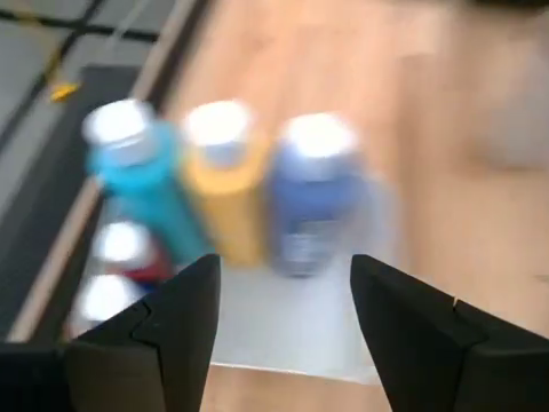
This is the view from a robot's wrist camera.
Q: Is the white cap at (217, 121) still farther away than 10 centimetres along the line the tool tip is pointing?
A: Nope
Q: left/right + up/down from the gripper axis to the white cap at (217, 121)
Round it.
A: Left by 0.03 metres; up by 0.03 metres
